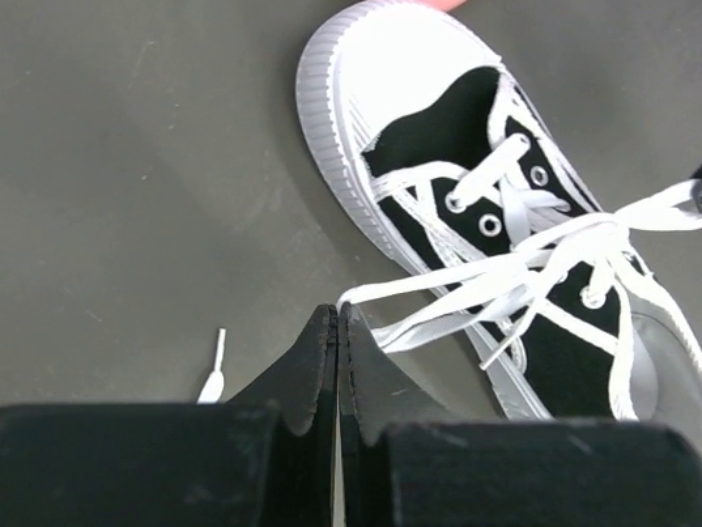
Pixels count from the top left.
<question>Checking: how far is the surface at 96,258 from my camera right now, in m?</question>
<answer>0.195 meters</answer>
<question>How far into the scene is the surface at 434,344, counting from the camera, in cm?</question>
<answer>25.3 centimeters</answer>
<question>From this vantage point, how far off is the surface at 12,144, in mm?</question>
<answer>182 millimeters</answer>
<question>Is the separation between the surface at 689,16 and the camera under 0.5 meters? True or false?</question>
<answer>True</answer>
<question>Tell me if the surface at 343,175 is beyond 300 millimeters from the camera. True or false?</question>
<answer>False</answer>
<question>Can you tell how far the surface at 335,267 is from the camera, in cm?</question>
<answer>23.2 centimeters</answer>
